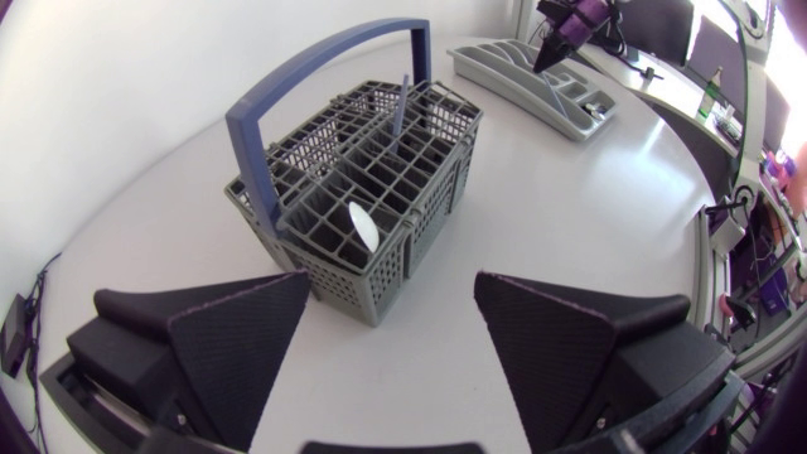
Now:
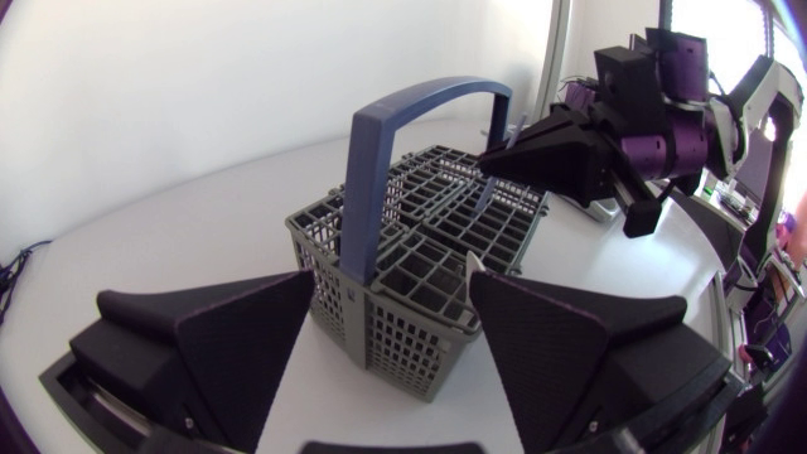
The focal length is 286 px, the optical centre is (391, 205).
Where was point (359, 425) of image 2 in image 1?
[318, 351]
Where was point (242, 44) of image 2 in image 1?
[191, 11]
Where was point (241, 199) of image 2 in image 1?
[215, 155]
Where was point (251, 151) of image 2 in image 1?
[221, 105]
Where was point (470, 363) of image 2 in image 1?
[417, 291]
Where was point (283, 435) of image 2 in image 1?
hidden
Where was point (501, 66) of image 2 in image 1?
out of view
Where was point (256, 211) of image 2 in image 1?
[228, 164]
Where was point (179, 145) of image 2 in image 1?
[153, 119]
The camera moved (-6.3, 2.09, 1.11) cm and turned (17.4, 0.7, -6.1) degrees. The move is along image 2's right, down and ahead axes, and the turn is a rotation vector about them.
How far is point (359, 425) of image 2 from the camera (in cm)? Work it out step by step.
Same point in image 1: (318, 351)
Lens distortion: too large to triangulate
Depth ≈ 17.2 cm
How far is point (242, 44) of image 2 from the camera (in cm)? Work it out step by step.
Same point in image 1: (191, 11)
Lens distortion: too large to triangulate
Depth ≈ 42.6 cm
